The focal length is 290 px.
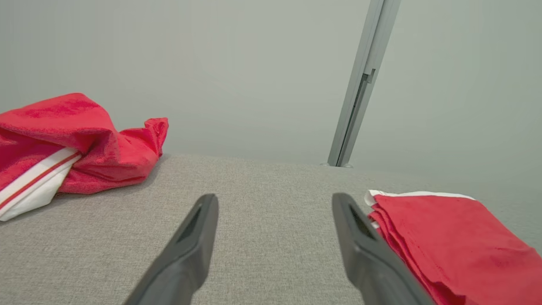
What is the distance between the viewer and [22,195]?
0.874ft

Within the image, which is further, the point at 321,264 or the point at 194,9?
the point at 194,9

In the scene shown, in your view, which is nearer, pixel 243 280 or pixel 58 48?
pixel 243 280

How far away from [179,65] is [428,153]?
2.277 feet

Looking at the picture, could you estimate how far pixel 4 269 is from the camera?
218mm

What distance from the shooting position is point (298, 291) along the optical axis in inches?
9.07

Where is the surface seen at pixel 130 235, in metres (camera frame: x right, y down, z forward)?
(-0.127, 0.076, 0.265)

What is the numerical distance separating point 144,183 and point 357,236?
0.319m

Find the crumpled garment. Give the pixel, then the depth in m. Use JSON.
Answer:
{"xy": [47, 151], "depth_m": 0.283}

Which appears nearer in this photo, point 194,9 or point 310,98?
point 194,9

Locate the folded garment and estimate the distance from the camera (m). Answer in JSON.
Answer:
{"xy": [470, 263], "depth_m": 0.238}

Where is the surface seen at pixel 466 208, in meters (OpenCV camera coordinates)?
(0.217, 0.062, 0.310)

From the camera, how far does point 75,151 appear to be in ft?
0.978

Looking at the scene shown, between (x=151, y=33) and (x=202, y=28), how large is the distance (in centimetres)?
10.5

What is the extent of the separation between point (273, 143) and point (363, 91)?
261mm

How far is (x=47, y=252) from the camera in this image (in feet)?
0.780

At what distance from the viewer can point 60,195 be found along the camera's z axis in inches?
12.13

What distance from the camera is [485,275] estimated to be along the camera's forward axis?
232 mm

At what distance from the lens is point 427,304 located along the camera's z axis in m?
0.059
